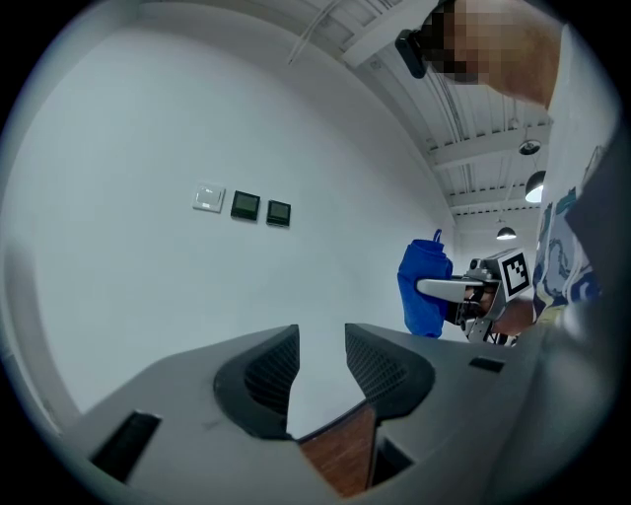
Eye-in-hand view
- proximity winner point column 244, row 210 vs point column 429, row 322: point column 429, row 322
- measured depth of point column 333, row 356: 64.1 centimeters
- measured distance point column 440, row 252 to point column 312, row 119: 82.5 centimeters
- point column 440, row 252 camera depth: 19.5 centimeters
